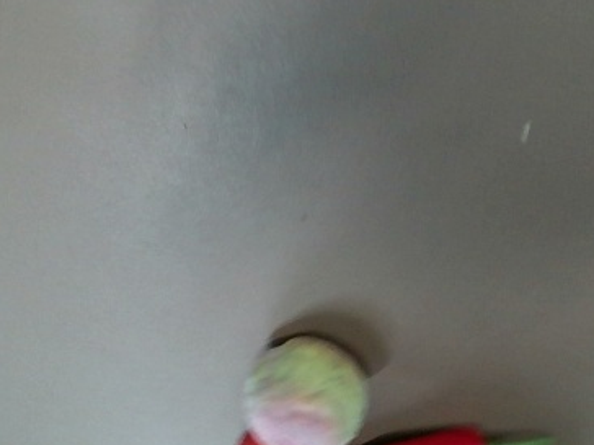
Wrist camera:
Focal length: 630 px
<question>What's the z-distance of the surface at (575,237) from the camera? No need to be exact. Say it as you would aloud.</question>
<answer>thirteen inches</answer>
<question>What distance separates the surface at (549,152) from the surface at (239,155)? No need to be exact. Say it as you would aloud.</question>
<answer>six inches</answer>
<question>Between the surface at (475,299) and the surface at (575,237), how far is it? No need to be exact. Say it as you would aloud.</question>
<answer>three inches</answer>
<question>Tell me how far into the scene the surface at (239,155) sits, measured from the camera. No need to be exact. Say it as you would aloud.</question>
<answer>thirteen inches</answer>
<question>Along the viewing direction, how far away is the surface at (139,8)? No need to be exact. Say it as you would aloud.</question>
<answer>eleven inches</answer>
